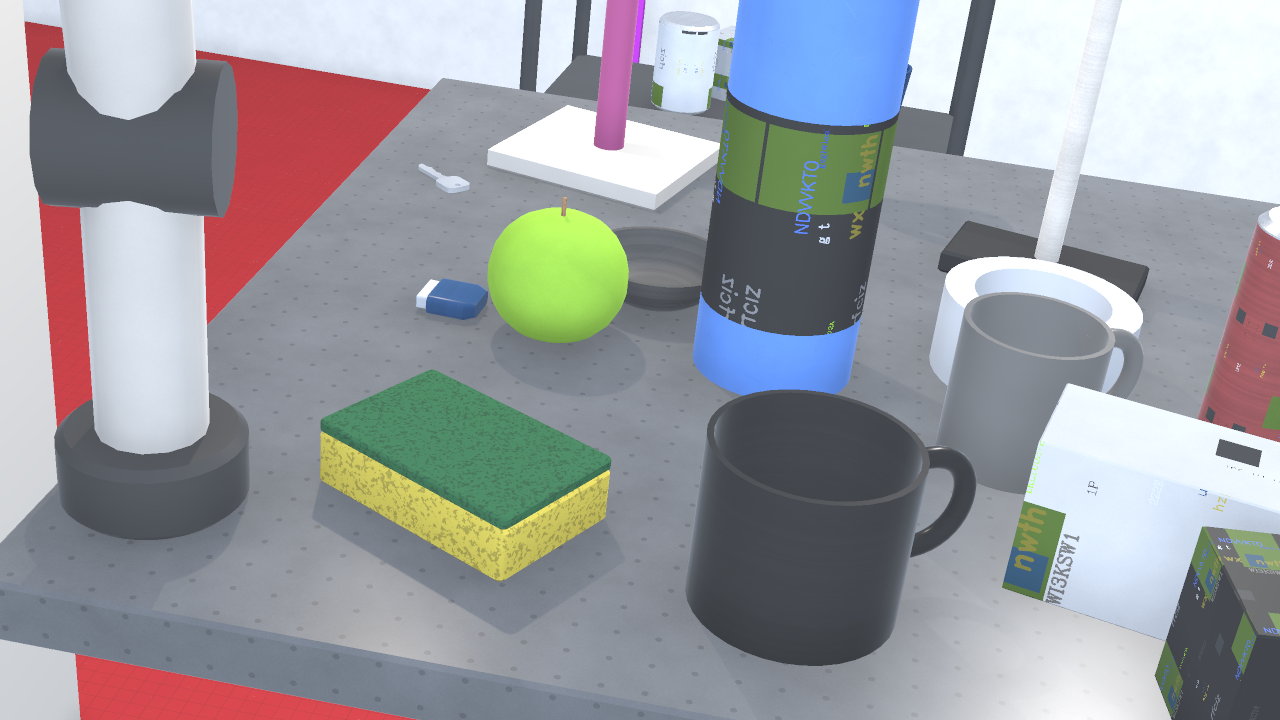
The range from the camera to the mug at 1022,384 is thirty inches.
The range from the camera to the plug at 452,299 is thirty-five inches.
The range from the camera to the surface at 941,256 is forty inches.
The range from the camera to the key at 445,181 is forty-two inches.
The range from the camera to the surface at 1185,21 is one hundred twenty-four inches.
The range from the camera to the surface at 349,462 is twenty-eight inches.
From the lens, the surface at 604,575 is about twenty-seven inches away.
